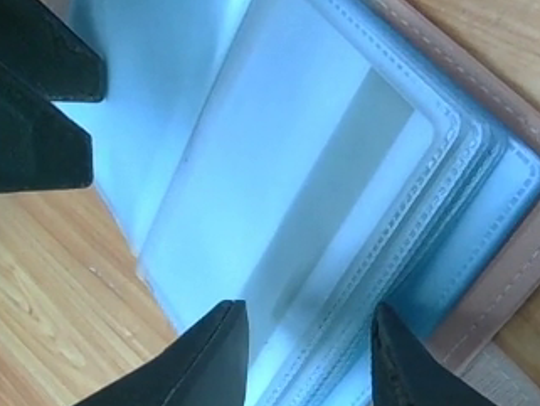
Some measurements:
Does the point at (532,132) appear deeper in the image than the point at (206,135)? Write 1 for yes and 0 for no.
0
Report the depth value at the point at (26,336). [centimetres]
about 27.6 cm
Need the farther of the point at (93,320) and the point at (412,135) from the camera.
the point at (93,320)
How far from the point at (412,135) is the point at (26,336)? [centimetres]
about 19.7 cm
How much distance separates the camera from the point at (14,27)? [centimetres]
about 19.8 cm
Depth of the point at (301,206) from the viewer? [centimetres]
about 15.2 cm
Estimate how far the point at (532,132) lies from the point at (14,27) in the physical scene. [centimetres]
about 13.9 cm
